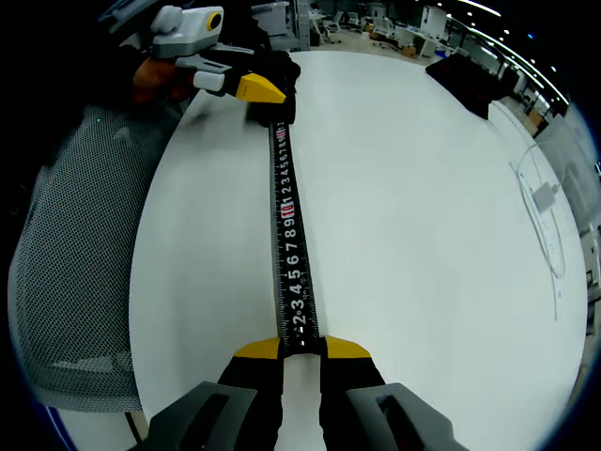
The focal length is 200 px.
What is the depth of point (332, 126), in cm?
19.1
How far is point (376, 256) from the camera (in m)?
0.139
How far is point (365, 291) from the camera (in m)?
0.130
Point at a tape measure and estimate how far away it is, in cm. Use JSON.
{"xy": [295, 301], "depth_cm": 11.5}
